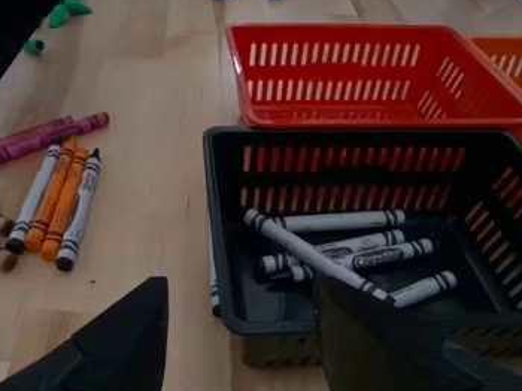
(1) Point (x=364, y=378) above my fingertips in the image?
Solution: No.
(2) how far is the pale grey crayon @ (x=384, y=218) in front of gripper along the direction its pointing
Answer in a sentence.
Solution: It's 6 inches.
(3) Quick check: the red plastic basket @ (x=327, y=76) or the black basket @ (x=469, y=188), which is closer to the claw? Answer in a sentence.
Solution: Go with the black basket.
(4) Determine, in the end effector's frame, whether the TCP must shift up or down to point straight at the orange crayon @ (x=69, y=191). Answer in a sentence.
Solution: Go down.
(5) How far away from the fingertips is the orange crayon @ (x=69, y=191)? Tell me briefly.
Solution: 7 inches away.
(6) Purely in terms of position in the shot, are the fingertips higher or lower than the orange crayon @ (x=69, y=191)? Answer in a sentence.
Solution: The fingertips are lower in the shot.
